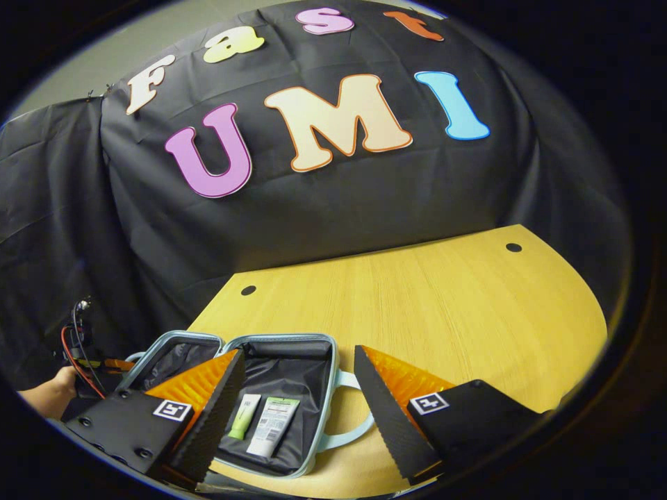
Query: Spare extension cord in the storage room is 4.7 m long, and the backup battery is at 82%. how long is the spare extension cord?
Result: 4.7 m
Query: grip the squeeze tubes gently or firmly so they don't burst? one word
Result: Gently
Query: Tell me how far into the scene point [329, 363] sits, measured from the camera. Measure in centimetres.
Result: About 37.9 centimeters
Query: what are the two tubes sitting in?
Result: In the open light blue case
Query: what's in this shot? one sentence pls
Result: A two-jaw gripper with orange inner pads is over an open light blue case holding two tubes on a wooden table, with a black cloth backdrop reading "Fast UMI".
